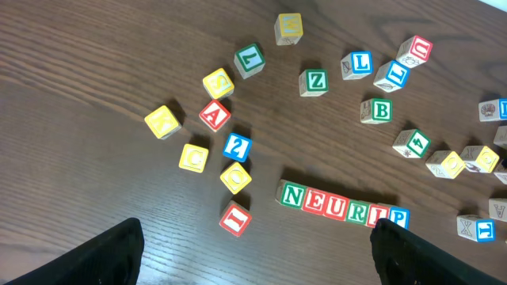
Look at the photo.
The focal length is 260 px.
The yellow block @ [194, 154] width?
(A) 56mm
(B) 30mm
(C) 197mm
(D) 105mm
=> B
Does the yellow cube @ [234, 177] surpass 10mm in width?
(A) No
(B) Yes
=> B
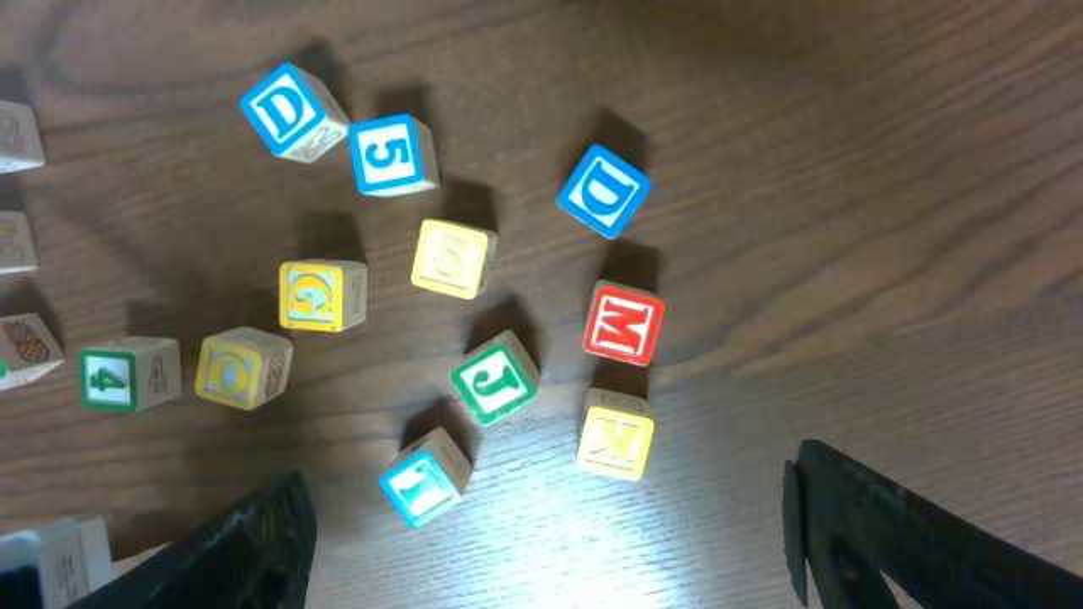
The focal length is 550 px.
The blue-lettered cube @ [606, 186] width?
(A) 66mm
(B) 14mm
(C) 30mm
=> C
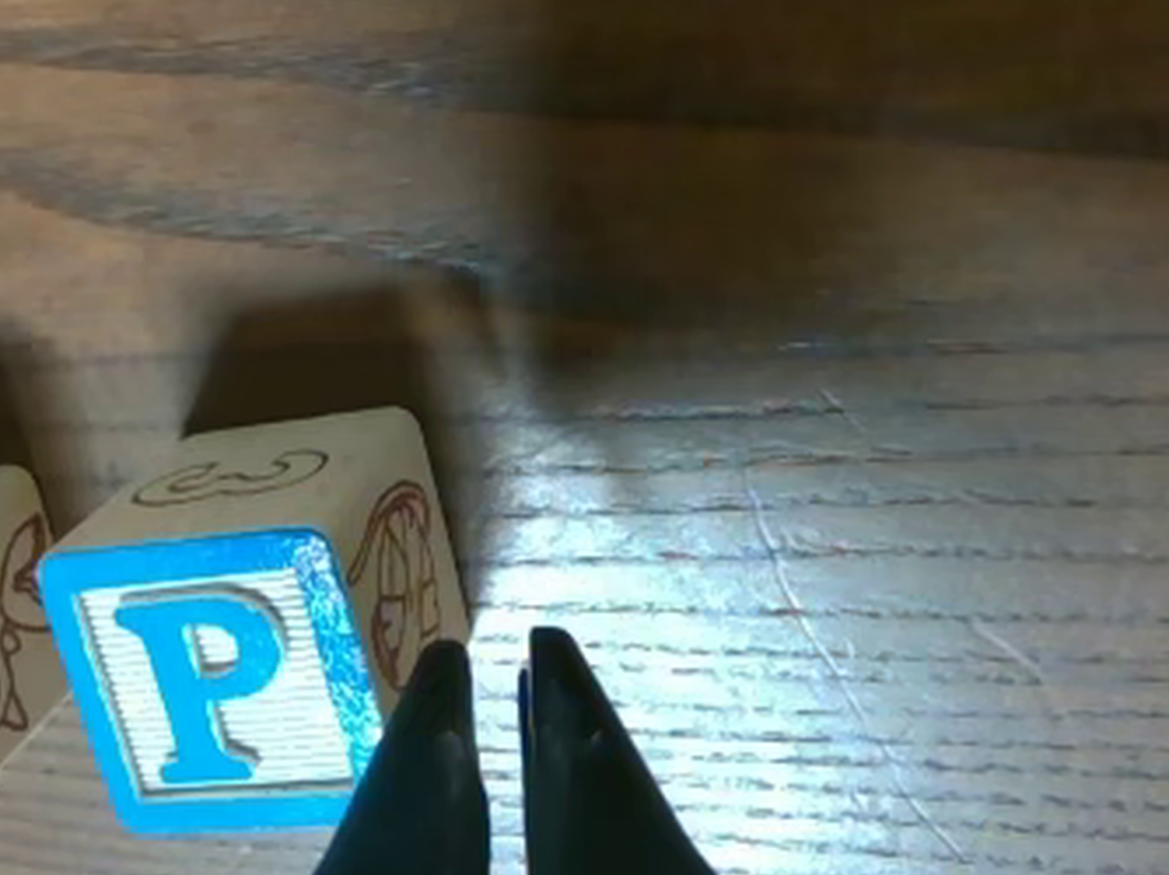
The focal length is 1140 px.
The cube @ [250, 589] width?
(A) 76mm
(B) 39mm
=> B
